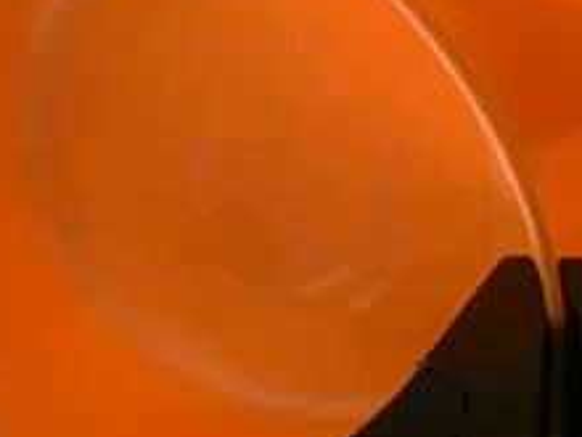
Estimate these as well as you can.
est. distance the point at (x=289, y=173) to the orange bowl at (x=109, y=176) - 33 millimeters.
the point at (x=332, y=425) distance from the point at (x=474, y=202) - 48 millimeters.
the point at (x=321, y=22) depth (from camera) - 130 millimeters.
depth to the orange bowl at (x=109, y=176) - 157 millimeters.
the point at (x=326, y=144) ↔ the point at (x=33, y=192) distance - 55 millimeters.
